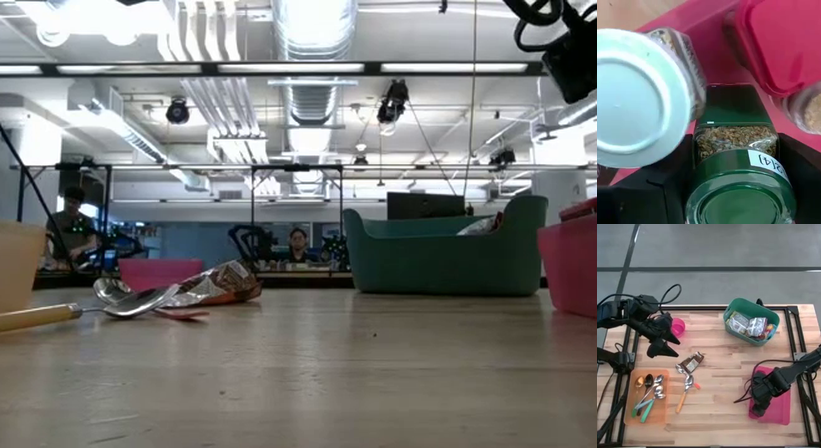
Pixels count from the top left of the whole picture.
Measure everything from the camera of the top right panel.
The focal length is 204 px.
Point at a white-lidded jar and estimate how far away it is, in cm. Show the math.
Position in the image: (614, 93)
Edges: (623, 29), (624, 167)
Size in pixels = sqrt((624 - 623)^2 + (167 - 29)^2) = 138 px
True size: about 4.5 cm
Depth = focal length * true size / size in pixels = 204 * 4.5 / 138 = 6.7 cm
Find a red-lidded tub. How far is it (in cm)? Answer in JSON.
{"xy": [813, 37], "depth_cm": 8.4}
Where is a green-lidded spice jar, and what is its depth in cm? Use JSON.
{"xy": [738, 186], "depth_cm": 7.0}
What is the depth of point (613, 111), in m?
0.063
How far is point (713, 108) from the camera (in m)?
0.113
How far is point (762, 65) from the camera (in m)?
0.088
